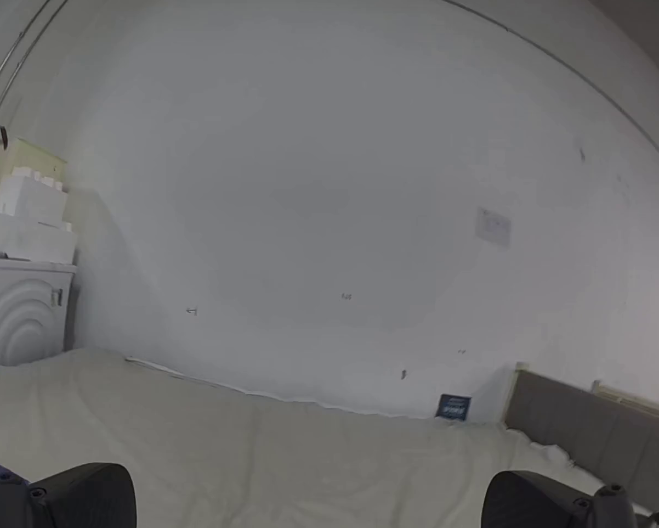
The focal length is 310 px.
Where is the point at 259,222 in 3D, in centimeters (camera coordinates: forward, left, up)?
(132.9, 29.9, 18.8)

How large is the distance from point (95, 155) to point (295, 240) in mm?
1176

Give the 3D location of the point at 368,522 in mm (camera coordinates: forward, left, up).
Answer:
(443, -83, -481)

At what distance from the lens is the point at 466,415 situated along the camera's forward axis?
133.0cm

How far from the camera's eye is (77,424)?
1.577 ft

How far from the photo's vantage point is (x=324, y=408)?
43.89 inches

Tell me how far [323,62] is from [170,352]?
1623mm

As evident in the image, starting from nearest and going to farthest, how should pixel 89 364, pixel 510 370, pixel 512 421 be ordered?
pixel 89 364, pixel 512 421, pixel 510 370

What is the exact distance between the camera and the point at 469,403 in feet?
4.40

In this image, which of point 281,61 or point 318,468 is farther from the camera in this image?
point 281,61

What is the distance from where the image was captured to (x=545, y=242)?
59.49 inches

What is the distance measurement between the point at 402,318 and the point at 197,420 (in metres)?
0.95

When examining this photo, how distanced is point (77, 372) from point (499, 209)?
1.97 meters

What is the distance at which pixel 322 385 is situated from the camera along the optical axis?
4.152 feet

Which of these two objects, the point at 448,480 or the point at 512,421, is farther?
the point at 512,421

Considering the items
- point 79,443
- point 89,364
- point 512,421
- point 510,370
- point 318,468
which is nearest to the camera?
point 79,443

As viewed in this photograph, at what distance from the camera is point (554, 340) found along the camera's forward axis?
1.45 m

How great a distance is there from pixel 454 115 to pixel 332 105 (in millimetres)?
660

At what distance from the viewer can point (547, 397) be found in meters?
1.03

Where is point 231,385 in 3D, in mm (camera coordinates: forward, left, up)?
(1217, 425, -510)

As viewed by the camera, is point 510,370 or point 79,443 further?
point 510,370

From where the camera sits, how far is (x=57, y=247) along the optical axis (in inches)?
39.21

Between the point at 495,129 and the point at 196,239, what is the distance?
1.69 m
